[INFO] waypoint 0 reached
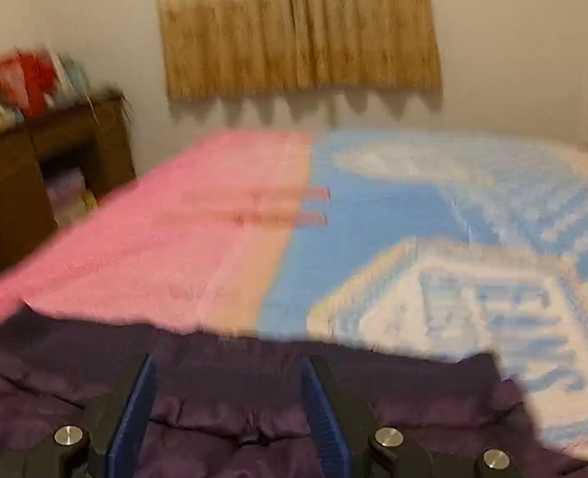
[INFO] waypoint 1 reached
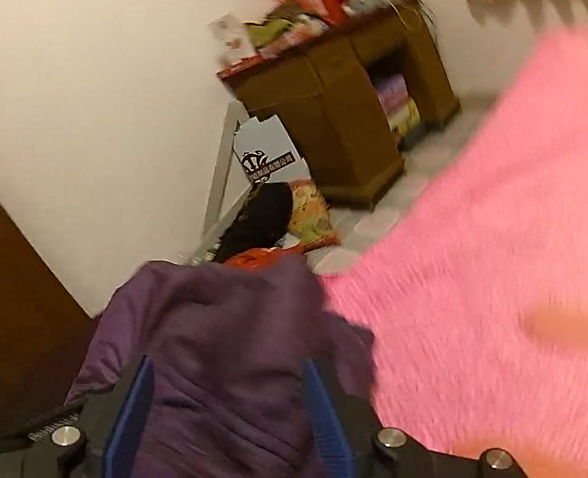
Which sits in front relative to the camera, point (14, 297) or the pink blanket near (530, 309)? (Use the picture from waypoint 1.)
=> The pink blanket near (530, 309)
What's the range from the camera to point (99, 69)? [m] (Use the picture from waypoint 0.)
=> Roughly 1.91 m
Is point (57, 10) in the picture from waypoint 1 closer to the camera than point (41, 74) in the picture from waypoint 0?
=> Yes
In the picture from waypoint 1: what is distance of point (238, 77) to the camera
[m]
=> Roughly 1.63 m
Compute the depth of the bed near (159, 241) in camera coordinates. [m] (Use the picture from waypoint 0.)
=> Roughly 0.54 m
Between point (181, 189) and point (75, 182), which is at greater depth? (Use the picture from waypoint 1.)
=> Point (181, 189)
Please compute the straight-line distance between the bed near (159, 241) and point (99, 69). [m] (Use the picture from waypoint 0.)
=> Roughly 1.96 m
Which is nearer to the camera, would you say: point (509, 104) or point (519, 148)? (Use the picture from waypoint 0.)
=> Point (519, 148)
